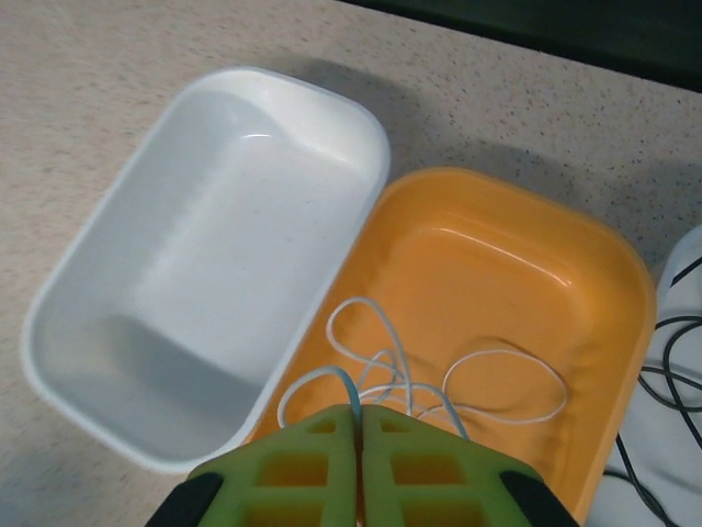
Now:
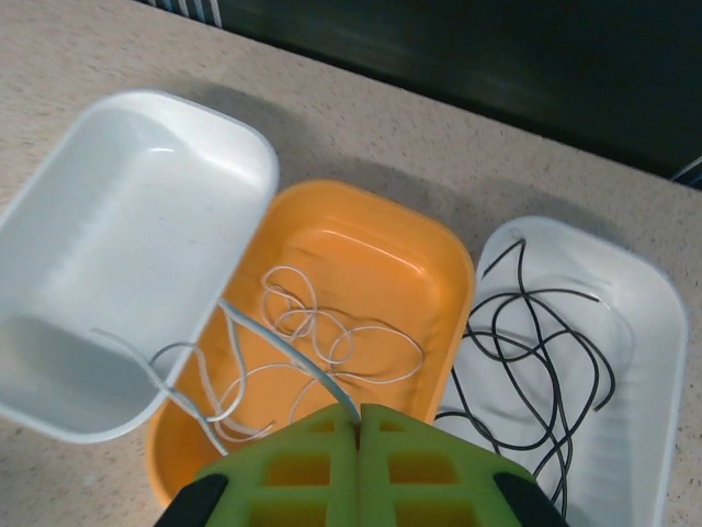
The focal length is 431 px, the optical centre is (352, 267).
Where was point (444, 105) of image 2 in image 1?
[597, 69]
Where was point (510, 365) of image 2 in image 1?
[693, 415]
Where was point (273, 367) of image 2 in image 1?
[376, 391]
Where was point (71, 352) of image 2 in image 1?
[162, 357]
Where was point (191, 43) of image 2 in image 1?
[292, 15]
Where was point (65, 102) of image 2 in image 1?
[164, 88]
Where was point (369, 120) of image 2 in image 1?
[497, 92]
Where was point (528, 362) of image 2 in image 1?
out of view
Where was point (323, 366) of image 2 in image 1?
[433, 394]
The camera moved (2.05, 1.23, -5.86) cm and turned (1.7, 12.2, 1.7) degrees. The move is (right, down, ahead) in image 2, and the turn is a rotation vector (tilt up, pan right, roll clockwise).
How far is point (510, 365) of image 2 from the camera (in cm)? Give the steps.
In image 1: (693, 415)
Lens distortion: small
With the camera's turn undone = (693, 415) rotated by (-1.7, -12.2, -1.7) degrees = (570, 402)
Disparity in x = 570 − 510 = 60 px
Pixels from centre = 570 − 352 = 218 px
Depth = (focal length × move right − pixels from centre × move ahead) ÷ disparity = (431 × 2.05 − 218 × (-5.86)) ÷ 60 = (883.55 − (-1277.48)) ÷ 60 = 2161.03 ÷ 60 = 36.0 cm
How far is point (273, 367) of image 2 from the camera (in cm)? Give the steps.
In image 1: (376, 391)
Lens distortion: small
With the camera's turn undone = (376, 391) rotated by (-1.7, -12.2, -1.7) degrees = (287, 407)
Disparity in y = 407 − 367 = 40 px
Pixels from centre = 407 − 267 = 140 px
Depth = (focal length × move down − pixels from centre × move ahead) ÷ disparity = (431 × 1.23 − 140 × (-5.86)) ÷ 40 = (530.13 − (-820.4)) ÷ 40 = 1350.53 ÷ 40 = 33.8 cm
